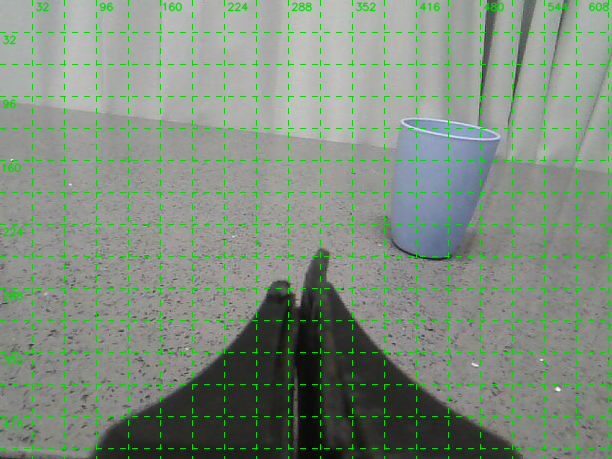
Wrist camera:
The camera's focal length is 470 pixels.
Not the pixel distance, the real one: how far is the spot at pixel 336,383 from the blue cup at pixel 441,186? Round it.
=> Best guess: 31 centimetres.
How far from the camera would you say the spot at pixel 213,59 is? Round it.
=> Roughly 73 centimetres from the viewpoint.
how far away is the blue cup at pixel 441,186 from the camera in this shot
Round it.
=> The blue cup at pixel 441,186 sits about 36 centimetres away.
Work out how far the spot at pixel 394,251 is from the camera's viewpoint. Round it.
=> Estimated at 40 centimetres.
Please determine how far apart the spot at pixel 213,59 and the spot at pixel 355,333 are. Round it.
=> Close to 71 centimetres.
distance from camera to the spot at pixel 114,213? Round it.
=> About 40 centimetres from the camera.
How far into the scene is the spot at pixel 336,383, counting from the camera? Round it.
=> The depth is 7 centimetres.
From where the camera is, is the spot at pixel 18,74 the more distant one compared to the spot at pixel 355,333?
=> yes
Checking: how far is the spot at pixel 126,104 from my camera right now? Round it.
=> That's 76 centimetres.
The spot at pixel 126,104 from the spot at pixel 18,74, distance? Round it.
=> They're about 17 centimetres apart.
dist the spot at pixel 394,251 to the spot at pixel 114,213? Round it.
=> Around 24 centimetres, point to point.
